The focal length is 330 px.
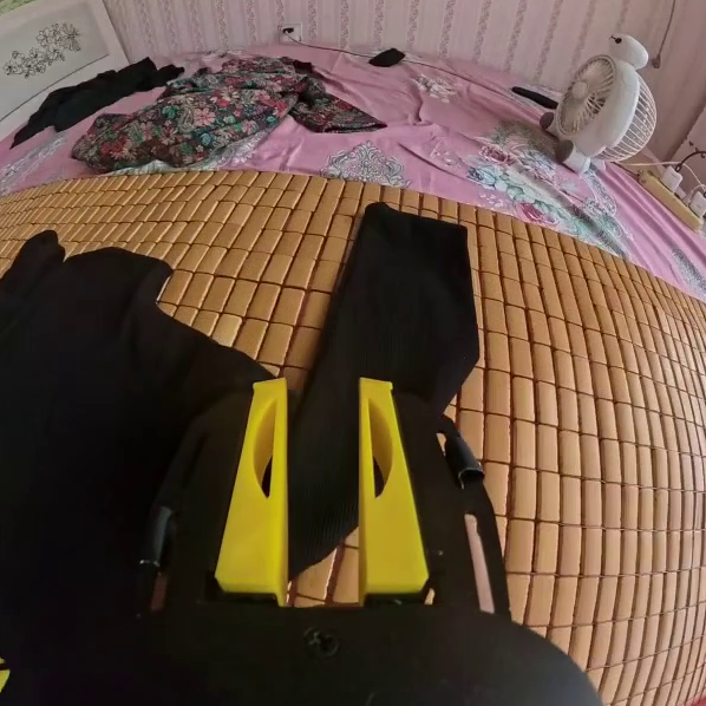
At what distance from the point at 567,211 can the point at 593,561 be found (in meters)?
0.43

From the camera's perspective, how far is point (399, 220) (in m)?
0.34

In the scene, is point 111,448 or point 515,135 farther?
point 515,135

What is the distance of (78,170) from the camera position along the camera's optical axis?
48.3 centimetres

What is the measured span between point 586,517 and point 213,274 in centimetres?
39.6

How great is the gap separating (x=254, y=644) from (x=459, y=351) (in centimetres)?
25.1

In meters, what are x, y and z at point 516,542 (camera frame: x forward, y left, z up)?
(0.192, -0.117, -0.128)

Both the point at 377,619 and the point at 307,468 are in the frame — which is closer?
the point at 377,619

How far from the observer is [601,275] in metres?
0.33

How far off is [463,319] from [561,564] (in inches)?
8.23

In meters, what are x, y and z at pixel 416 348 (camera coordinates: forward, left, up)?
(0.259, -0.050, 0.004)

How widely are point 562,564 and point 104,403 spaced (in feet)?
1.25

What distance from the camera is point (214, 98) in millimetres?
436

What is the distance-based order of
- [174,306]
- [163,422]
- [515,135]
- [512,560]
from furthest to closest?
[515,135] → [174,306] → [163,422] → [512,560]

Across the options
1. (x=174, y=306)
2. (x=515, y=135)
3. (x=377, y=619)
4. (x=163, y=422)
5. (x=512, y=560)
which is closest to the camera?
(x=377, y=619)

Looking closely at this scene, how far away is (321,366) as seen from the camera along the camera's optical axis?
24.0 centimetres

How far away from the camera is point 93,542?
16.8 cm

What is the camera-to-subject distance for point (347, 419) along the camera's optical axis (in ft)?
0.73

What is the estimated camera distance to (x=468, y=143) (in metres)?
0.49

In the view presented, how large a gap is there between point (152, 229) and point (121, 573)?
38.1 centimetres

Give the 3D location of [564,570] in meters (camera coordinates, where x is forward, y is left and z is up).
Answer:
(0.179, -0.158, -0.150)

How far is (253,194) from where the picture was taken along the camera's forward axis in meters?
0.38
